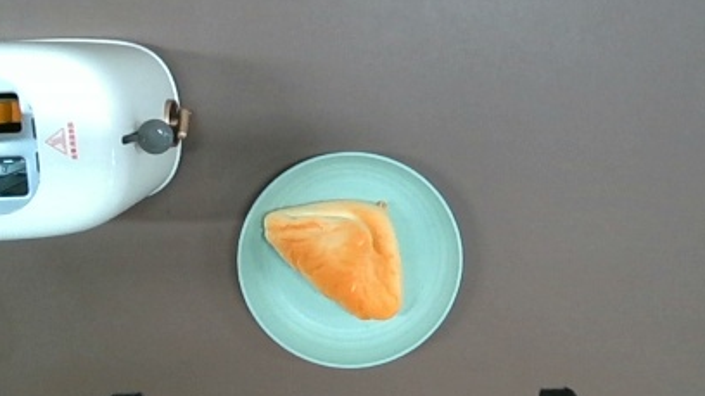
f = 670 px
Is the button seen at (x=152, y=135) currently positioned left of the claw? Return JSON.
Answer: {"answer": true}
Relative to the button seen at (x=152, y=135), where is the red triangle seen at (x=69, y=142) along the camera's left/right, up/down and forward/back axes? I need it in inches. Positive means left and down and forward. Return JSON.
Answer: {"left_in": 1.7, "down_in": 0.2, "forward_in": -1.2}
